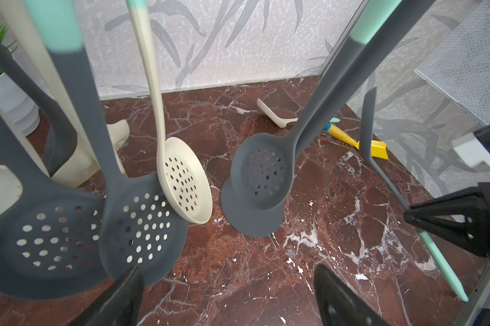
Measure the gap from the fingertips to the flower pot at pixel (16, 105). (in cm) 42.7
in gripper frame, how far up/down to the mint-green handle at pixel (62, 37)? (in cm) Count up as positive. 9.7
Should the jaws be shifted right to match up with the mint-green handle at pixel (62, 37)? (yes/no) No
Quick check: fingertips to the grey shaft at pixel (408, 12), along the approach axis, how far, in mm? 108
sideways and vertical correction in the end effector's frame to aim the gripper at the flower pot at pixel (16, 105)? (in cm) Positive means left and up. (34.2, 3.5)
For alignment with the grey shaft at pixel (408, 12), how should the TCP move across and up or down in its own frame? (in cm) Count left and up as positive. (-13.0, 12.1)
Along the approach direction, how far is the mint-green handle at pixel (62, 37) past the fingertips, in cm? 1.9
